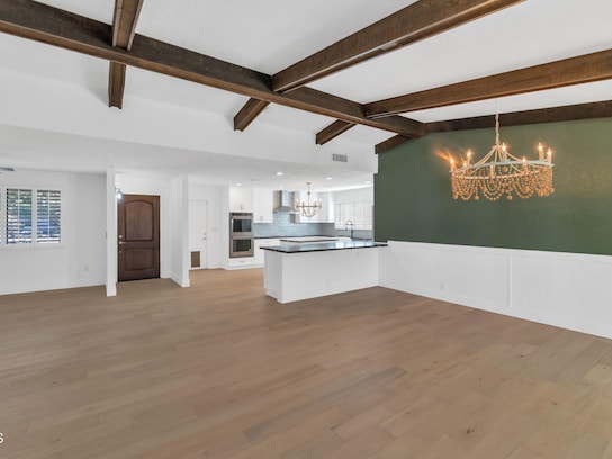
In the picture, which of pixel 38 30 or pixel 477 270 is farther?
pixel 477 270

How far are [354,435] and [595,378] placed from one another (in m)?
2.52

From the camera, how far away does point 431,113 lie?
16.5 feet

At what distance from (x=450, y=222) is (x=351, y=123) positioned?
2.45 meters

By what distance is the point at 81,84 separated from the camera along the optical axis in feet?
11.1

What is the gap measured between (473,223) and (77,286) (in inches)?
306

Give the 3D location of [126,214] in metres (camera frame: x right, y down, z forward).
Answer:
(-4.23, -0.36, 7.08)

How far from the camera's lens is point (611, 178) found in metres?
4.10

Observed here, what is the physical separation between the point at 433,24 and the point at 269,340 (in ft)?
11.2

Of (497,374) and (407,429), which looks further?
(497,374)

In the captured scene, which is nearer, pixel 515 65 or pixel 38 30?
pixel 38 30

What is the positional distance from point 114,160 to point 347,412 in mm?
4928

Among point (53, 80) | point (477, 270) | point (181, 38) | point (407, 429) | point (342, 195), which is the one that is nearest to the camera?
point (407, 429)

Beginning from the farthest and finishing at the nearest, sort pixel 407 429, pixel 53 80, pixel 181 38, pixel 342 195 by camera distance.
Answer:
pixel 342 195, pixel 53 80, pixel 181 38, pixel 407 429

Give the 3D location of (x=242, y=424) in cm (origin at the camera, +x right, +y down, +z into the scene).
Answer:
(-46, 138, 218)

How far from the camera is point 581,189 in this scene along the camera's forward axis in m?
4.30

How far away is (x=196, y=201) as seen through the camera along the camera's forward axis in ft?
28.0

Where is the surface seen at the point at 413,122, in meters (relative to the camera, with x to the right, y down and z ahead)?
(1.81, -1.83, 5.44)

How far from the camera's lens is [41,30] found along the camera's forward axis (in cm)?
221

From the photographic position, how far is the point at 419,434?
2.16 meters

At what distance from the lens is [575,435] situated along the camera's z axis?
2230 mm

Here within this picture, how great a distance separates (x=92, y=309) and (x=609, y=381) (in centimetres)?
639

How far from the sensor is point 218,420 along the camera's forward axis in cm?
222
